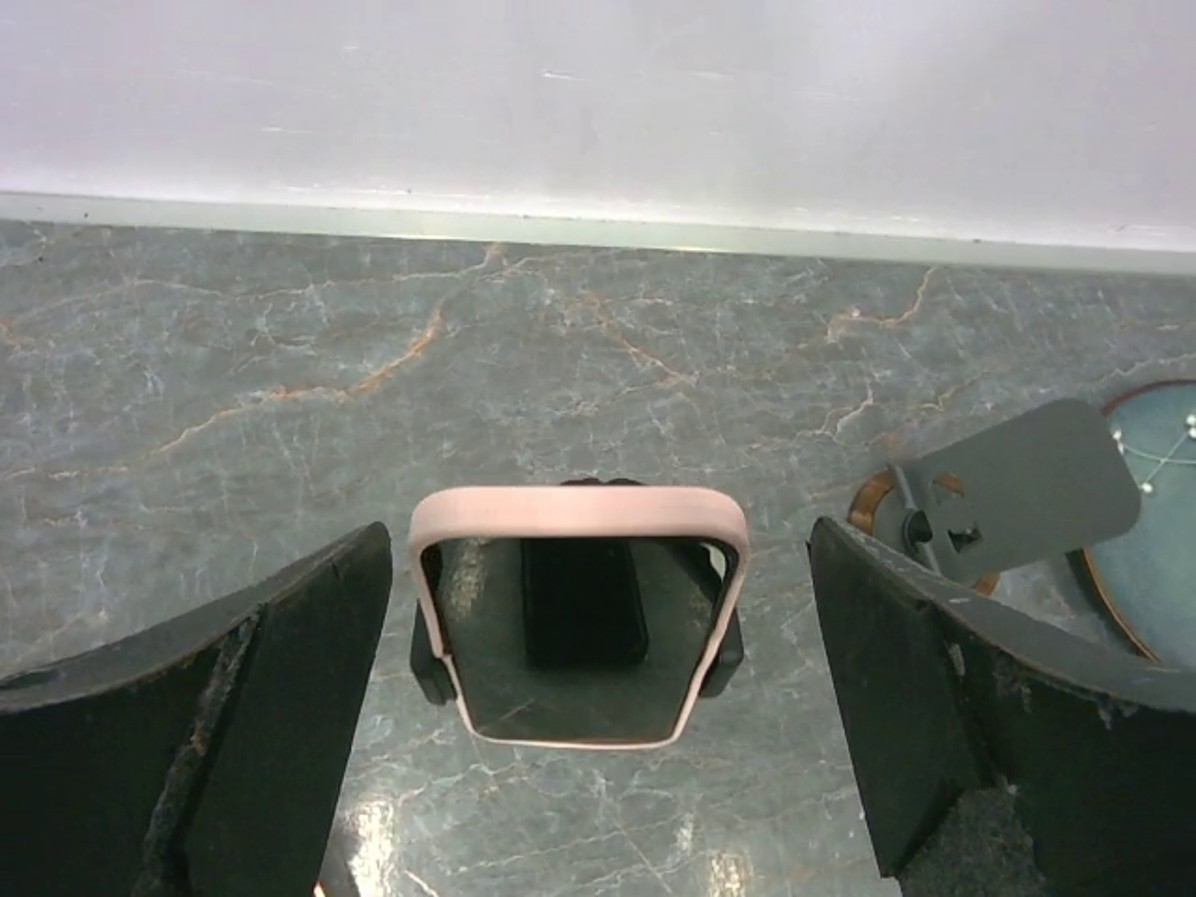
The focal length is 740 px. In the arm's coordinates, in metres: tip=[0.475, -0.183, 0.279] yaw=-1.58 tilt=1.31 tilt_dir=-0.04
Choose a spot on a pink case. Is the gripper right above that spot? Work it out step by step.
Pink case: at (471, 512)
Spot straight below the gripper: (600, 543)
Offset right in the image ≈ -0.027 m
Offset up in the image ≈ 0.006 m
Image right, in the arm's axes = (cos(yaw), sin(yaw)) = (cos(-1.58), sin(-1.58)) = (-0.009, -1.000)
Image up, in the arm's axes = (-sin(yaw), cos(yaw)) = (1.000, -0.009)
Move = offset right × image right + offset up × image up = -0.027 × (-0.009, -1.000) + 0.006 × (1.000, -0.009) = (0.006, 0.027) m
Goal = tip + move = (0.475, -0.183) + (0.006, 0.027) = (0.481, -0.156) m
Distance to move = √(0.006² + 0.027²) = 0.028 m
Lined up (within 0.02 m)? 0.028 ≥ 0.02, so no
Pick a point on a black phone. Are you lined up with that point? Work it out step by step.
Black phone: at (583, 608)
Spot straight below the gripper: (600, 543)
Offset right in the image ≈ -0.001 m
Offset up in the image ≈ -0.005 m
Image right, in the arm's axes = (cos(yaw), sin(yaw)) = (cos(-1.58), sin(-1.58)) = (-0.009, -1.000)
Image up, in the arm's axes = (-sin(yaw), cos(yaw)) = (1.000, -0.009)
Move = offset right × image right + offset up × image up = -0.001 × (-0.009, -1.000) + (-0.005) × (1.000, -0.009) = (-0.005, 0.001) m
Goal = tip + move = (0.475, -0.183) + (-0.005, 0.001) = (0.470, -0.182) m
Distance to move = √((-0.005)² + 0.001²) = 0.005 m
Lined up (within 0.02 m)? 0.005 < 0.02, so yes
